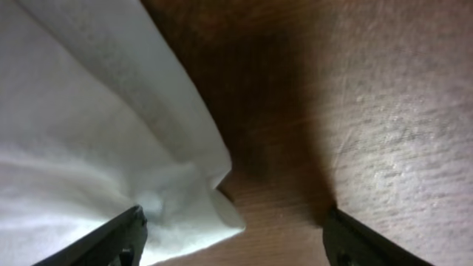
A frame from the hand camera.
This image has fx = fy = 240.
Question: How should the TCP move, along its own three axes, to reach the cloth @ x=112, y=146? In cm, please. Digits only. Use signs: + is right and up and forward.
Answer: -4.2, 3.2, 0.2

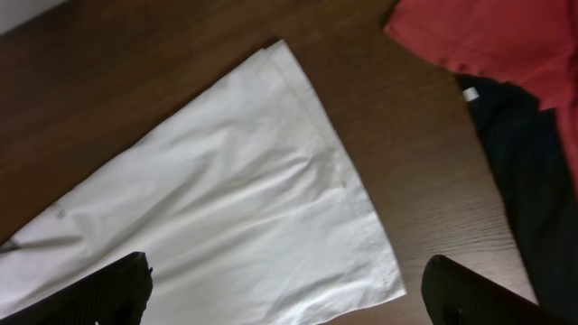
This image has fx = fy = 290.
Question: How should the TCP move, along its own three axes, to reach the white tag @ x=470, y=93? In cm, please. Digits only. Count right and up and forward as positive.
Answer: 18.1, 1.3, 21.8

